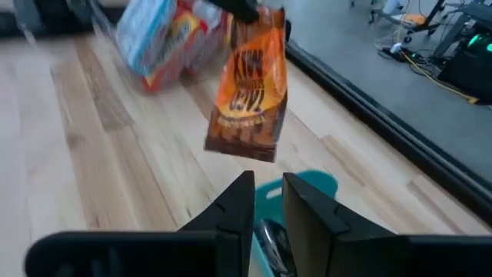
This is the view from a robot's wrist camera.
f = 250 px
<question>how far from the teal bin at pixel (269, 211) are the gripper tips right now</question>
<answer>Roughly 16.1 cm.</answer>
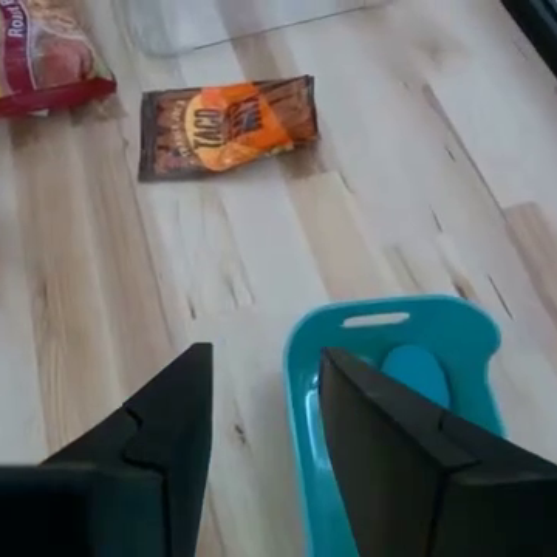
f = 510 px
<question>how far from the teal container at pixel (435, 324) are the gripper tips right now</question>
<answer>Roughly 17.5 cm.</answer>
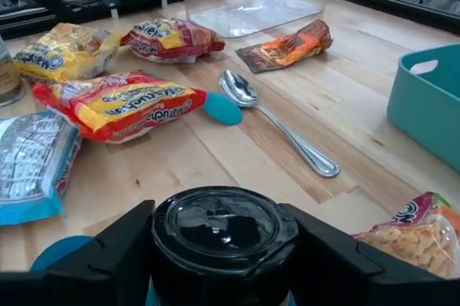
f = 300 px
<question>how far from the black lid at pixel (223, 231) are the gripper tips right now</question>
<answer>Roughly 2.5 cm.</answer>
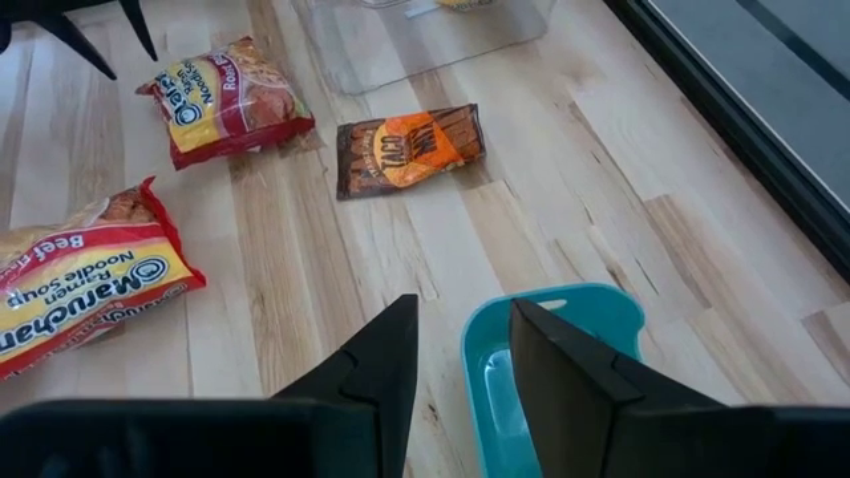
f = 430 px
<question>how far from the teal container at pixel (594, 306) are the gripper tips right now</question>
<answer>Roughly 17.3 cm.</answer>
